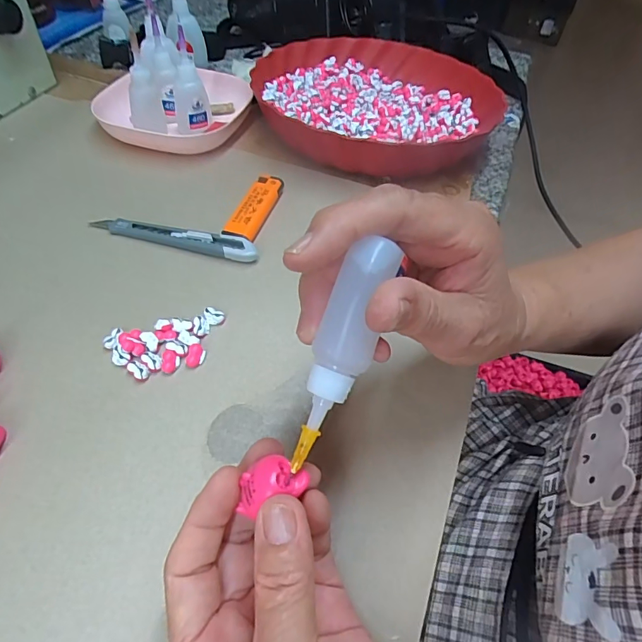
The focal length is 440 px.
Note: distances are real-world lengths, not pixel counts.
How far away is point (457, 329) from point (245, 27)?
0.608m

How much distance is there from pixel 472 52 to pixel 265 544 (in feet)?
1.867

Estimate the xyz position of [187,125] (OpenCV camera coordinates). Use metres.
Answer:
(-0.130, -0.190, 0.430)

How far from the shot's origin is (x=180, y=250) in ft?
1.107

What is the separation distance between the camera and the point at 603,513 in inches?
6.65

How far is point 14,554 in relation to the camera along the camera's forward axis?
20.5 centimetres

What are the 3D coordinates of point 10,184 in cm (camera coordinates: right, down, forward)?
(-28.2, -12.4, 40.3)

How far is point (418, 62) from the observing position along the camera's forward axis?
52.5cm

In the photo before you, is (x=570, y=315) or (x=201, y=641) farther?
(x=570, y=315)

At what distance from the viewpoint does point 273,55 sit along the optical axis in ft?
1.592

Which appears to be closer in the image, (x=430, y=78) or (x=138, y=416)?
(x=138, y=416)

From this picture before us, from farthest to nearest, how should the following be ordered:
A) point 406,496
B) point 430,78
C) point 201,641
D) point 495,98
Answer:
1. point 430,78
2. point 495,98
3. point 406,496
4. point 201,641

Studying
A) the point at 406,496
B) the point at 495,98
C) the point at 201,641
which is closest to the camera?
the point at 201,641

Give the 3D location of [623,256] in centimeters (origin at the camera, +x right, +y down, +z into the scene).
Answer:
(20.0, -4.3, 29.3)

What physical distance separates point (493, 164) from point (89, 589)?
47.9 centimetres

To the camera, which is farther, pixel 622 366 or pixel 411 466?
pixel 411 466

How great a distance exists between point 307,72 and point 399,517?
470 millimetres

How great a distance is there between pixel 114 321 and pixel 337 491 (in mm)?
183

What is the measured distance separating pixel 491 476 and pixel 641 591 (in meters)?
0.191

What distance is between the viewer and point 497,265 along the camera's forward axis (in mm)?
181

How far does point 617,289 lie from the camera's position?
276mm

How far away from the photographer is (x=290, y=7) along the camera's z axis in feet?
1.748

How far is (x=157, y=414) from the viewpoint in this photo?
25.4cm
